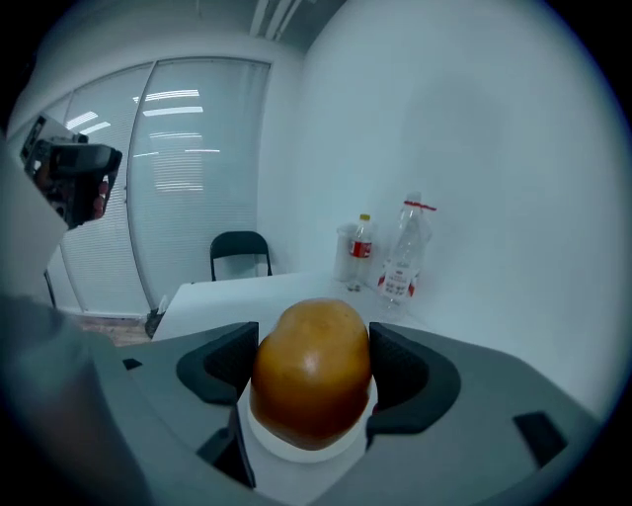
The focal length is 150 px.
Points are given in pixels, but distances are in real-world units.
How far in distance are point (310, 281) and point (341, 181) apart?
15.54 inches

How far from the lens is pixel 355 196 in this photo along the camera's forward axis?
1.614 ft

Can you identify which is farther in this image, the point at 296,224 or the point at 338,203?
the point at 296,224

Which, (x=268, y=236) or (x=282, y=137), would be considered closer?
(x=282, y=137)

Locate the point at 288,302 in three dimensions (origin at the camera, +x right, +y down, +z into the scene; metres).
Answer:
(-0.074, 0.144, 0.394)

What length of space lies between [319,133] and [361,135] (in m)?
0.30

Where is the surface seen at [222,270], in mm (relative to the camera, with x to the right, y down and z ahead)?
(-841, 178, 1215)

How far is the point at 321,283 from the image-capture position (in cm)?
51.4

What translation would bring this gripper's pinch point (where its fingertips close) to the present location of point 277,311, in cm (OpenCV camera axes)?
(-8.8, 10.0, 24.6)

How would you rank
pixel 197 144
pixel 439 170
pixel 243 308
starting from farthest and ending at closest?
pixel 197 144 > pixel 243 308 > pixel 439 170

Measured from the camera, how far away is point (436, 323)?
0.928 ft

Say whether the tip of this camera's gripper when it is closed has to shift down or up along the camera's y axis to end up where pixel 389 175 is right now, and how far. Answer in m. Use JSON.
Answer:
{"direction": "up", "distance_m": 0.262}

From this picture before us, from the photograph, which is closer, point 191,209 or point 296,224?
point 296,224

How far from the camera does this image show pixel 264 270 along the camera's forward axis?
1.32 meters

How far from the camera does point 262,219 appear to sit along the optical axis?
4.138ft

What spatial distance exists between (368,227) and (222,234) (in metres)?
1.17

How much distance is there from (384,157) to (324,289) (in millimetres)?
445

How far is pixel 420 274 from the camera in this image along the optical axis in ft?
1.04

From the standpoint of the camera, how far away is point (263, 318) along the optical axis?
0.32m

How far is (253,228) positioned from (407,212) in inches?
49.12

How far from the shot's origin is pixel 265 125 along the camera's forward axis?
40.20 inches

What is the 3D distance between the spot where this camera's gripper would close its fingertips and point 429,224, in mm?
329

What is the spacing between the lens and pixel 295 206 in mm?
859

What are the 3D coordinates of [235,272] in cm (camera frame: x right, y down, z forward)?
(-74.2, 20.0, 127.5)

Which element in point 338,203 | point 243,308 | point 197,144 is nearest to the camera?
point 243,308

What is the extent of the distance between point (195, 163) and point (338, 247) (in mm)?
1310

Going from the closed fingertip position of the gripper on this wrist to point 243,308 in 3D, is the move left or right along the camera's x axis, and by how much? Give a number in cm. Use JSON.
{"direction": "left", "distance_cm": 17.8}
